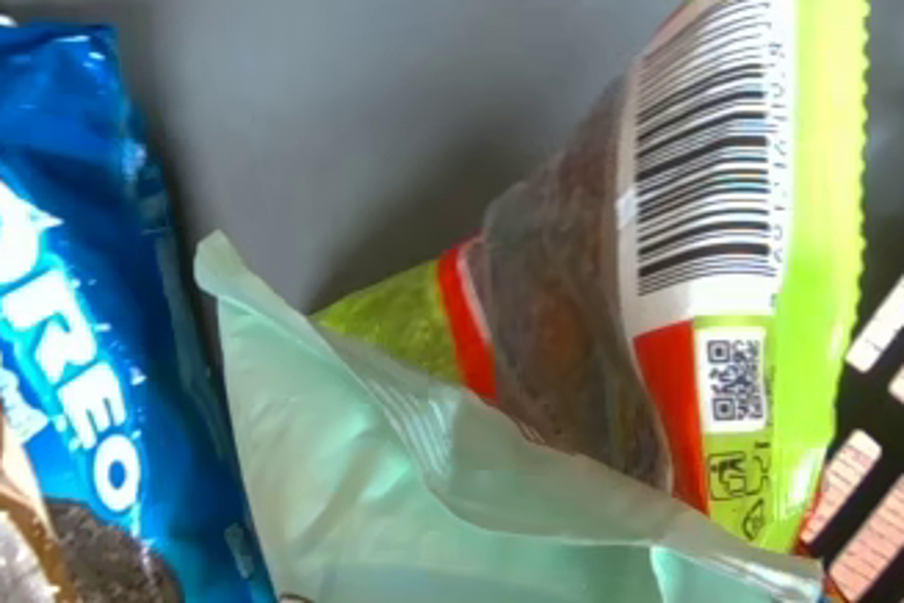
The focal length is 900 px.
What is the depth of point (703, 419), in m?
0.087
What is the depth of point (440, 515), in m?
0.069
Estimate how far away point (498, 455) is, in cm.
7.1
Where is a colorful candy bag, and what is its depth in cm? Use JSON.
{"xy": [642, 300], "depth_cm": 9.2}
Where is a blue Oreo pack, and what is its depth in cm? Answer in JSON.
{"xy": [23, 112], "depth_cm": 20.0}
